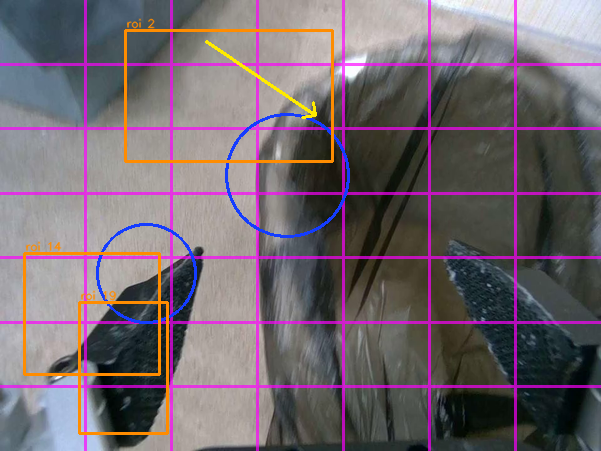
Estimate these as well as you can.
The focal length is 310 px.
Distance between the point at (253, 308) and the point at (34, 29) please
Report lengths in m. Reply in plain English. I get 0.322 meters.
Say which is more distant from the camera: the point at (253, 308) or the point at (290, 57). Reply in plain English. The point at (290, 57) lies farther out.
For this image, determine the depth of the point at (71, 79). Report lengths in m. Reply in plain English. 0.393 meters, roughly.
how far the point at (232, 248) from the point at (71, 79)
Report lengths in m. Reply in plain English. Roughly 0.270 meters.
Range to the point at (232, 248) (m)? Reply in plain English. The depth is 0.384 meters.
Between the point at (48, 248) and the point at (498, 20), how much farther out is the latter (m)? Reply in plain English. Roughly 0.486 meters farther from the camera.
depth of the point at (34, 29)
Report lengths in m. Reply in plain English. The point at (34, 29) sits about 0.319 meters away.
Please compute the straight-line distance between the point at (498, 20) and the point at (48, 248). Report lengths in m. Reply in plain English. Straight line: 1.082 meters.
